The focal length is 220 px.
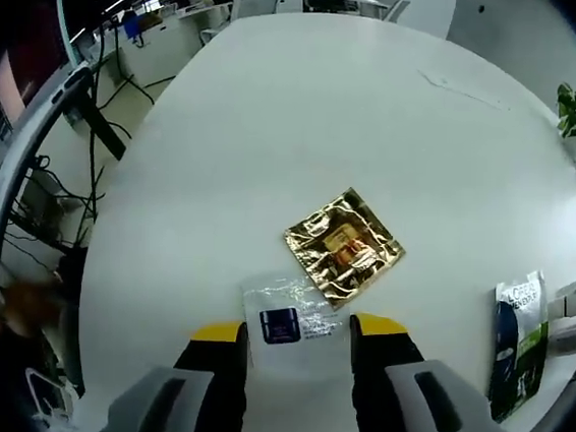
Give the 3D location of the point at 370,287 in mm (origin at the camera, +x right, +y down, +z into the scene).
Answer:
(54, 47, 129)

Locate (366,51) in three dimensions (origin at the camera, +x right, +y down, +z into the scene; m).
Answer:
(0.146, -0.317, 0.301)

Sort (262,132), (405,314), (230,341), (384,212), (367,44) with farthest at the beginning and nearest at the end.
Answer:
(367,44), (262,132), (384,212), (405,314), (230,341)

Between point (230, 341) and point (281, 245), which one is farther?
point (281, 245)

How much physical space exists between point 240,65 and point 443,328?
0.420m

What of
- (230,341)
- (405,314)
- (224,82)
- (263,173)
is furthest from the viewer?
(224,82)

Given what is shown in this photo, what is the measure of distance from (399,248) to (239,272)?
114mm

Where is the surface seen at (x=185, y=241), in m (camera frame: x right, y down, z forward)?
(-0.081, 0.020, 0.155)

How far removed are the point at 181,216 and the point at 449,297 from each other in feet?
0.726

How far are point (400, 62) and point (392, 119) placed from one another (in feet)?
0.712

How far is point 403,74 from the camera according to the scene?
25.5 cm

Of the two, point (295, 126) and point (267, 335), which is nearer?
point (267, 335)

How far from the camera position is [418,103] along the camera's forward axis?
0.217 m

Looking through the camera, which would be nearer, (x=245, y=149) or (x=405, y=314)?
(x=405, y=314)

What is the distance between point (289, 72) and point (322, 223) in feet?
0.776

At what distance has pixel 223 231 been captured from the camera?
0.512 ft

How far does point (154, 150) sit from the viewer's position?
0.684 ft

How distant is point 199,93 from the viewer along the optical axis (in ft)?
0.838

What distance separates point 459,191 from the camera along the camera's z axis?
15.5 centimetres

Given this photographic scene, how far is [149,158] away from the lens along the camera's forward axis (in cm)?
20.4

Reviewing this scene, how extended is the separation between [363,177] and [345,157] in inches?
1.01

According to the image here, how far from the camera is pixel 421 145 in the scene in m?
0.181

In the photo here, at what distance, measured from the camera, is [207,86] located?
0.262m
